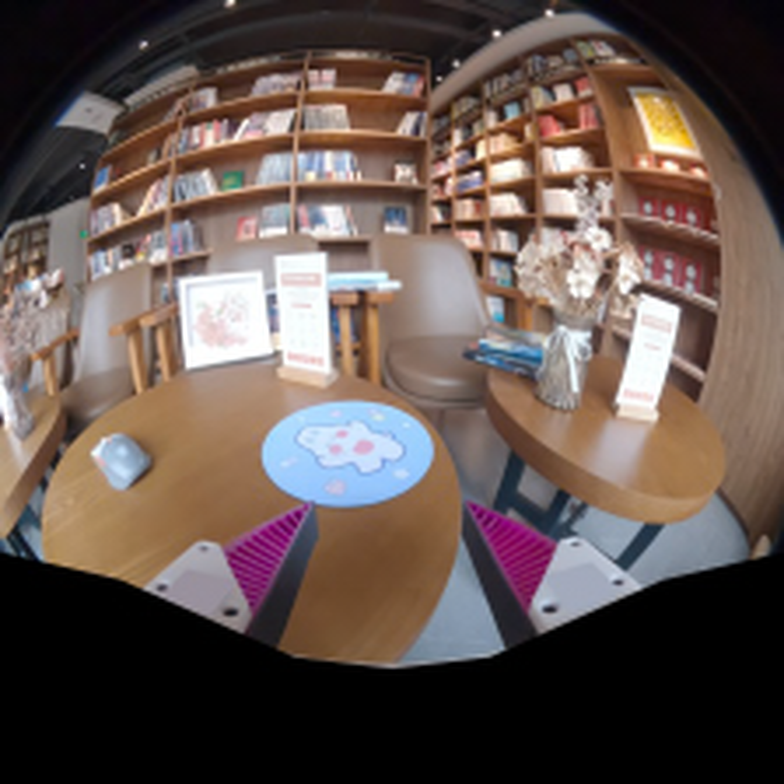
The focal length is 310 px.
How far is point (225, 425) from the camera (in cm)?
37.9
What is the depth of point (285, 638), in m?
0.146
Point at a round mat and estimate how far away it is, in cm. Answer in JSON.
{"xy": [348, 449], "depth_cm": 34.5}
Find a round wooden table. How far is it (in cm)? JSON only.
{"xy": [211, 526], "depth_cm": 22.7}
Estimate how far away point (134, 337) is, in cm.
66.4
